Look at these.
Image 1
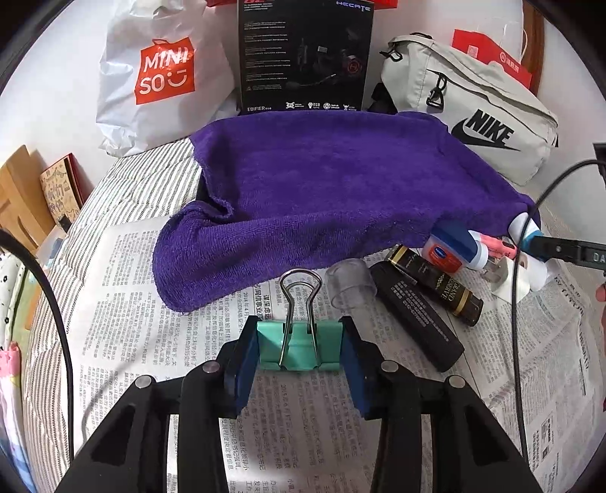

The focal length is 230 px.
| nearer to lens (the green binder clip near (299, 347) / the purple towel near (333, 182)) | The green binder clip |
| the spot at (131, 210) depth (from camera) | 19 centimetres |
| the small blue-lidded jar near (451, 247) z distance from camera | 13 centimetres |
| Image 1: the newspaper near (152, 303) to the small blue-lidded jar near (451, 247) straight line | 20 centimetres |
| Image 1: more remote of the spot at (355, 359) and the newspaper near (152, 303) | The newspaper near (152, 303) |
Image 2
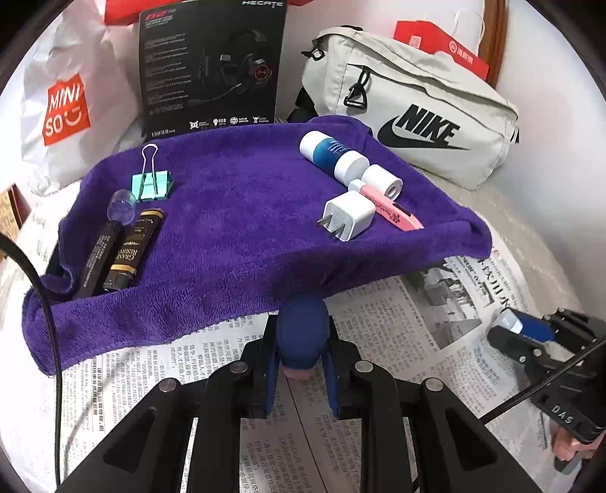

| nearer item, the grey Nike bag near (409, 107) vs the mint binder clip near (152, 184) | The mint binder clip |
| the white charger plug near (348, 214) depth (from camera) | 15 centimetres |
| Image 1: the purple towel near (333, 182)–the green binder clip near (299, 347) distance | 15 centimetres |
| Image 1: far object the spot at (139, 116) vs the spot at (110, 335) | The spot at (139, 116) |
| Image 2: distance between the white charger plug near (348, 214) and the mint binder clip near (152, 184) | 18 centimetres |
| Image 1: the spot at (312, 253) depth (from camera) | 14 centimetres |
